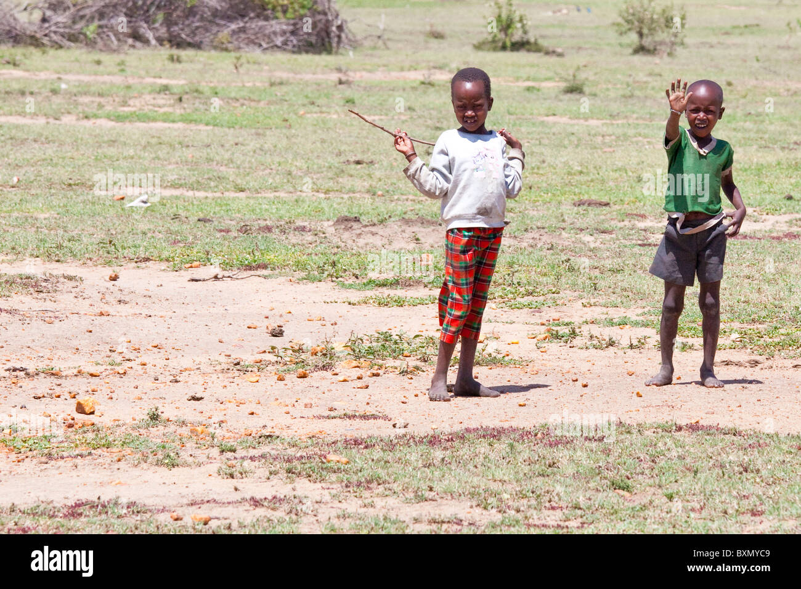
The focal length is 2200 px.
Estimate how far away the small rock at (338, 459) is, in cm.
1052.0
